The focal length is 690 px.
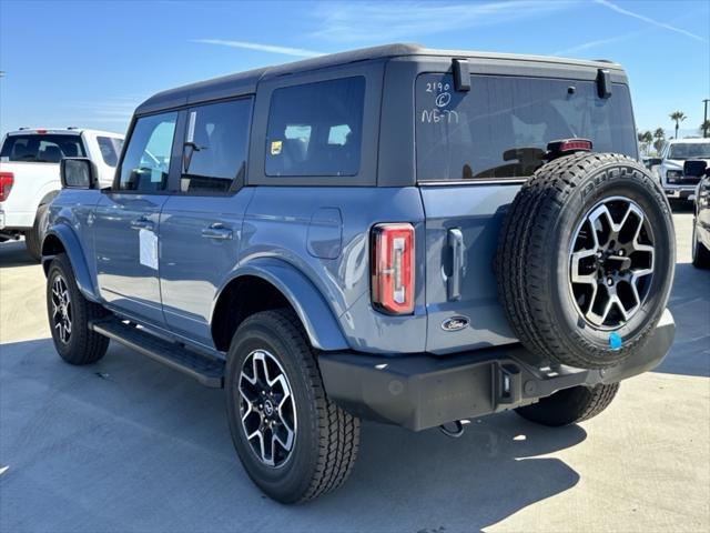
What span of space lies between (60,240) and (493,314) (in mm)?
3752

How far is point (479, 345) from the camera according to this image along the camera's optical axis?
286 centimetres

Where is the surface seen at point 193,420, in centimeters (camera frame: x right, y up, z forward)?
(-100, -96, 427)

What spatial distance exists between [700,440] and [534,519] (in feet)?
4.57

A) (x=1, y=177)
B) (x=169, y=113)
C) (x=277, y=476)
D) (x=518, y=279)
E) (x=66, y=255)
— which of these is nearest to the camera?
(x=518, y=279)

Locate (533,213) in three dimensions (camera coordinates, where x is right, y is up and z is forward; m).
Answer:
(0.68, 0.20, 2.62)

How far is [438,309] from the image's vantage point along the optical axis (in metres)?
2.73

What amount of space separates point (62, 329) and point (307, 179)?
3.35 m

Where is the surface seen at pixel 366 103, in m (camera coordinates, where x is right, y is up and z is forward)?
(0.05, 0.67, 2.85)

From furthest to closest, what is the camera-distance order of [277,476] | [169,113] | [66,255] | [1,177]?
[1,177] → [66,255] → [169,113] → [277,476]

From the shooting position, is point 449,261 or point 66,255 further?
point 66,255

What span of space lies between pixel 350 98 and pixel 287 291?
2.87ft

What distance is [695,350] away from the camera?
216 inches

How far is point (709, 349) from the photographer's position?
5.49 metres

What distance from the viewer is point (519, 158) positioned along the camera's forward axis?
3.06m

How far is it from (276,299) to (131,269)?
1.40 m

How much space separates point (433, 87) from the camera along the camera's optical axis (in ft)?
9.24

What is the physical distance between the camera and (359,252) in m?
2.70

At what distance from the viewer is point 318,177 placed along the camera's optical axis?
10.0ft

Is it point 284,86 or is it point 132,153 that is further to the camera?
point 132,153

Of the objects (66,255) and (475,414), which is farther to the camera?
(66,255)

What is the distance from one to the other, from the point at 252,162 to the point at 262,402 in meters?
1.19

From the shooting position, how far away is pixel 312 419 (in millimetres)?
2938
